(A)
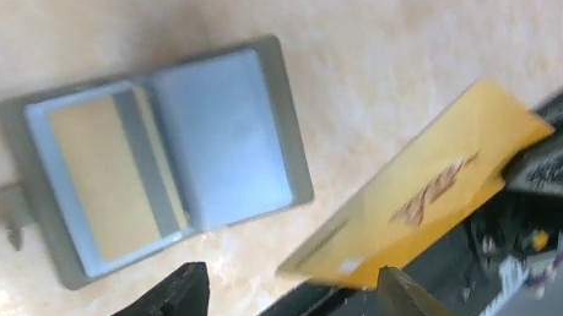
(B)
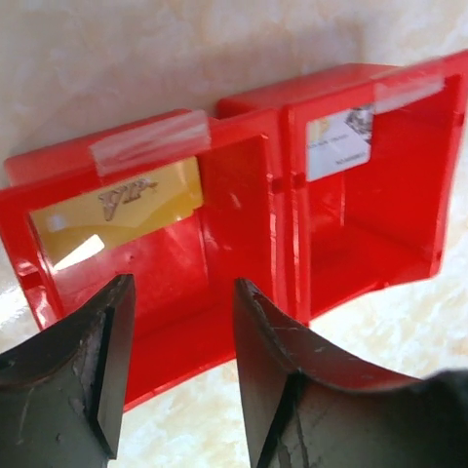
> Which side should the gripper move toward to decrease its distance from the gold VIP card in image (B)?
Left.
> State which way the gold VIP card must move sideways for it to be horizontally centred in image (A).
Left.
